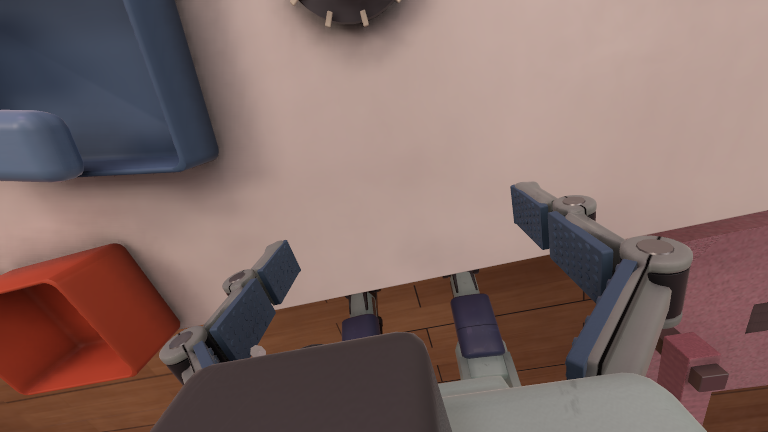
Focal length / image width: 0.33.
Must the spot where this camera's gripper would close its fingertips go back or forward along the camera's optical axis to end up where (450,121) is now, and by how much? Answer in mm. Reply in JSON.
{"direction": "forward", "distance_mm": 72}

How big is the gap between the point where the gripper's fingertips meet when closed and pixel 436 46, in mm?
157

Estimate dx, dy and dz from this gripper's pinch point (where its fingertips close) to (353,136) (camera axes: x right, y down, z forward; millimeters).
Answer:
(-36, -82, 80)

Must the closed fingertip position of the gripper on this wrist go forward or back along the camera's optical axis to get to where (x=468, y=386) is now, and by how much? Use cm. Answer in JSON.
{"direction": "back", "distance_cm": 12.1}

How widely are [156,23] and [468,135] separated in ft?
0.820

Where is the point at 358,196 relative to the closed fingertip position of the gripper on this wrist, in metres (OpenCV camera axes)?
(-0.033, -0.029, 0.103)

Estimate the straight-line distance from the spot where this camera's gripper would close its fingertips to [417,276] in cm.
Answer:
15.4

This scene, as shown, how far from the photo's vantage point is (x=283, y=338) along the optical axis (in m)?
1.489

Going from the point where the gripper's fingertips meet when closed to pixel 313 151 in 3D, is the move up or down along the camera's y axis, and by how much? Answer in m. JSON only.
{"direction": "up", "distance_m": 0.070}

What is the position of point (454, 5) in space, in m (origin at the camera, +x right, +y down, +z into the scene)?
(0.053, -0.160, 0.210)

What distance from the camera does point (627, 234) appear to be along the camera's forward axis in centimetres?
28.0

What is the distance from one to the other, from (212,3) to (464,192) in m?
0.261

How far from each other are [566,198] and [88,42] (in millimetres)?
363

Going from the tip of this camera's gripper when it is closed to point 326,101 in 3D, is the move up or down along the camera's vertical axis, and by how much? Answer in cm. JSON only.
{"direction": "up", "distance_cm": 10.9}

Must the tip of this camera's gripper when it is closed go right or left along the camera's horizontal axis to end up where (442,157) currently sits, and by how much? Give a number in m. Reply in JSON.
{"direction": "right", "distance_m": 0.046}

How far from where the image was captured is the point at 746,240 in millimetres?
530

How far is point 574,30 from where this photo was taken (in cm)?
21.3

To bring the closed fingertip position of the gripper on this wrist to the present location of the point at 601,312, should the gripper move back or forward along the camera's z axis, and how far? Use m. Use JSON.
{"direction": "back", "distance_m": 0.101}

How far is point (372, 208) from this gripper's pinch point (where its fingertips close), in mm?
111

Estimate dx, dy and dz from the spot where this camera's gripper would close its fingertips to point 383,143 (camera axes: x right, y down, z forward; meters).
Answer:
(-0.008, -0.076, 0.082)
